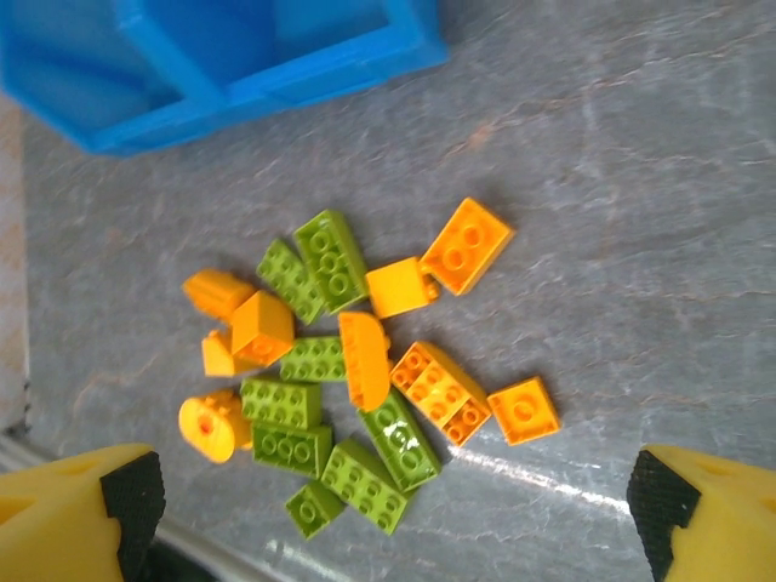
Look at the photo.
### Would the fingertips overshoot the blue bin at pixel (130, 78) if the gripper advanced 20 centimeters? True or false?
False

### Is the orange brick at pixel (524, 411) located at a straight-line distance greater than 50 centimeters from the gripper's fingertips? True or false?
False

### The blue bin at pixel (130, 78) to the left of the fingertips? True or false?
True

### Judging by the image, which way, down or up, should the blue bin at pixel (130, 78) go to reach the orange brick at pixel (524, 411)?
down

